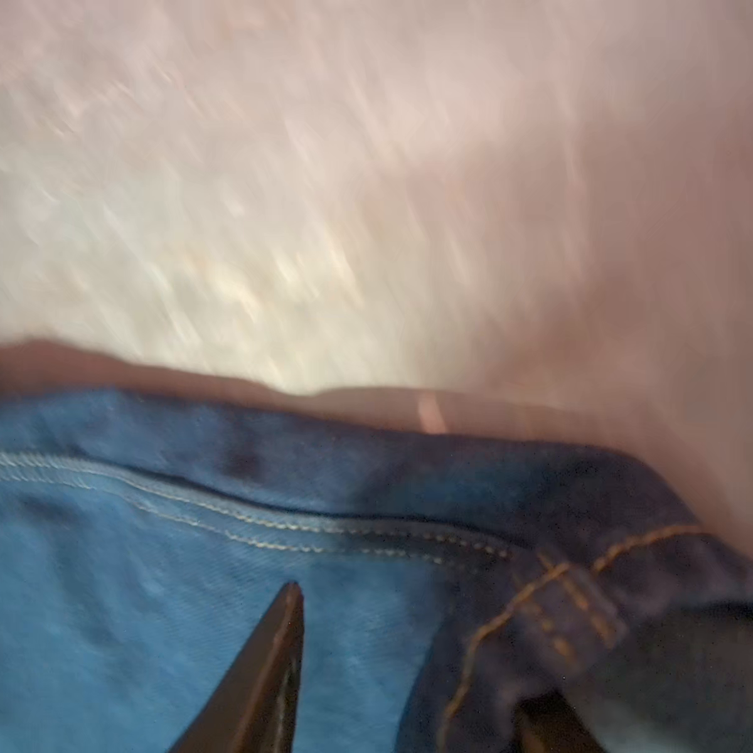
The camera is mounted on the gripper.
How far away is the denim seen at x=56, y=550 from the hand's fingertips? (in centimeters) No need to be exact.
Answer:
12 cm
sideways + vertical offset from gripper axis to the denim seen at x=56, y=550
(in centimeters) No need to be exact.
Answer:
11 cm to the left and 3 cm down
